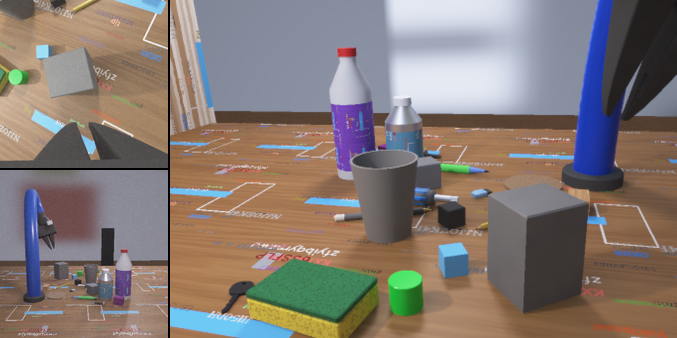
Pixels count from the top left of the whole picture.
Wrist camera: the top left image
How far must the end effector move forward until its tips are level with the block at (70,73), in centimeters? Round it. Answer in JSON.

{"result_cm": 9}

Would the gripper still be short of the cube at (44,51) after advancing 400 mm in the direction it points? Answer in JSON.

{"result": false}

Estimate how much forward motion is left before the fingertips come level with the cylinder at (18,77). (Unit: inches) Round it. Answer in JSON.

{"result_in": 7}

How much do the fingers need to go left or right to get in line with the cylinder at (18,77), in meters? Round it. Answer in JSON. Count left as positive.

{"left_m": 0.10}

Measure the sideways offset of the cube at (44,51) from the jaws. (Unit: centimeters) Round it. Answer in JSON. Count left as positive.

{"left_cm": 5}

